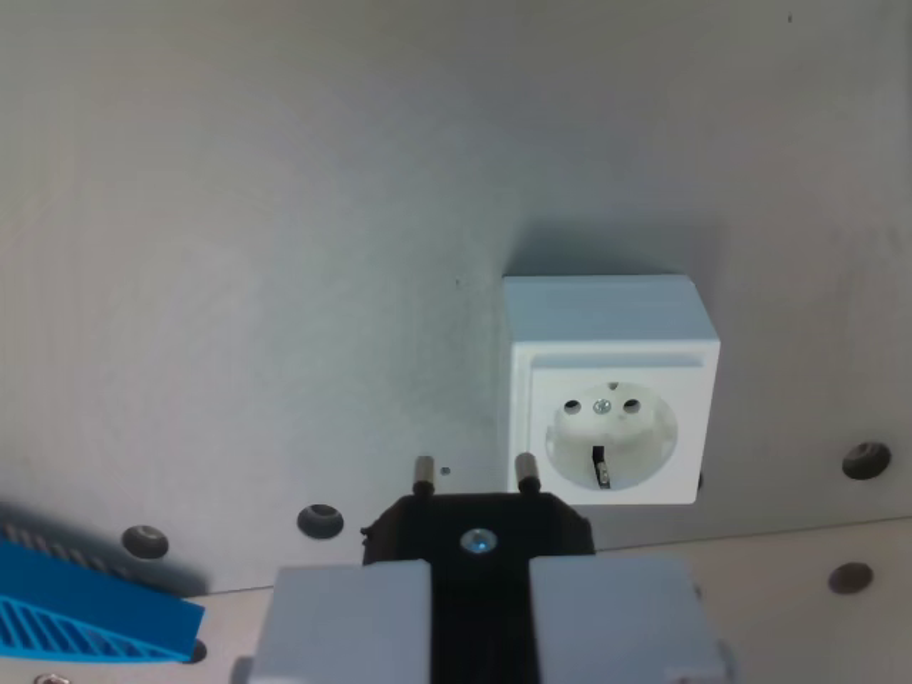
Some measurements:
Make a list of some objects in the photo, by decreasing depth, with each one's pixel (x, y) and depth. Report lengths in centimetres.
- blue plastic part: [52, 609]; 31.8 cm
- white power socket: [610, 388]; 27.2 cm

